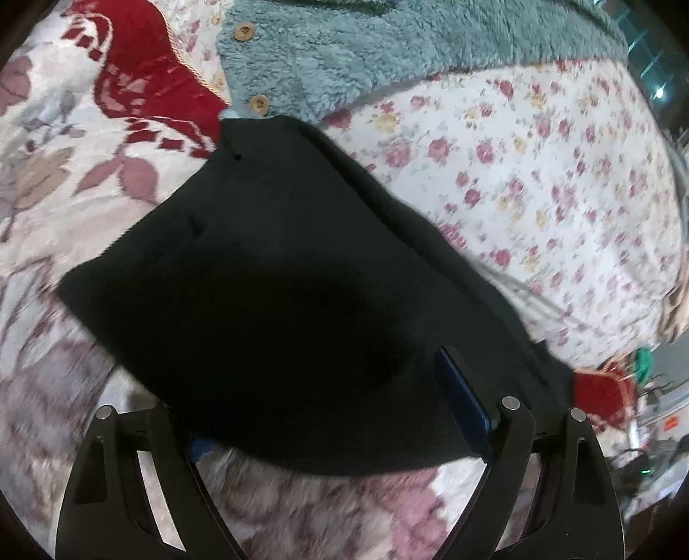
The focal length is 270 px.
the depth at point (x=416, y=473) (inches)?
I'd say 4.7 in.
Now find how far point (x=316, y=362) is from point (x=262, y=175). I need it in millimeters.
Roughly 123 mm in a straight line.
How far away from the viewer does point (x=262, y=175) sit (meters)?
I'd say 0.160 m.
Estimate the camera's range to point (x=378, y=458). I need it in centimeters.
It's roughly 11.0 cm from the lens.
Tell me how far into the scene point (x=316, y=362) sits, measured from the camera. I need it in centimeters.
12.0 cm or so.
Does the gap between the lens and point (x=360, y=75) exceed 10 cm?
yep
